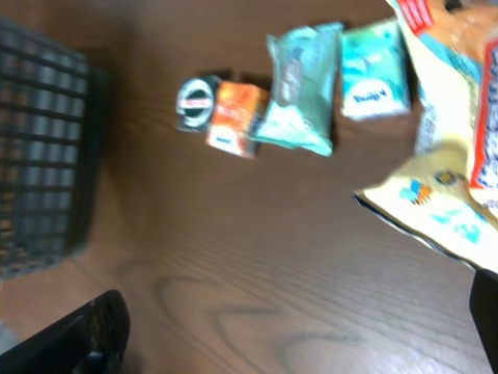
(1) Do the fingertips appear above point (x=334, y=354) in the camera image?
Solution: yes
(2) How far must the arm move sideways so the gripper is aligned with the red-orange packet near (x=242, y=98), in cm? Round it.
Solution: left 5 centimeters
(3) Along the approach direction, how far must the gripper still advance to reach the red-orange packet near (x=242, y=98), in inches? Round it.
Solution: ~11 inches
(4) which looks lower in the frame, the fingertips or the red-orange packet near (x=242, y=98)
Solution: the fingertips
